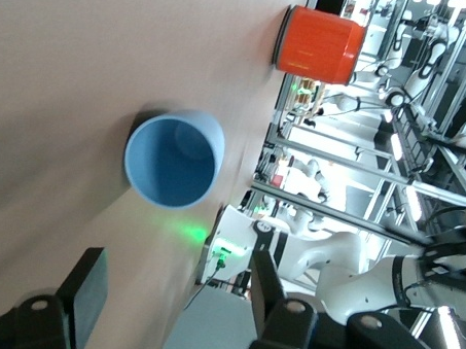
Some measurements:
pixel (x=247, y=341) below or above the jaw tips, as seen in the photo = below
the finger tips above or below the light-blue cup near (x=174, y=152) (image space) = below
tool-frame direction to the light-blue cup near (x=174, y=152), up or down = up
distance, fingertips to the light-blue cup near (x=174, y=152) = 23.2 cm
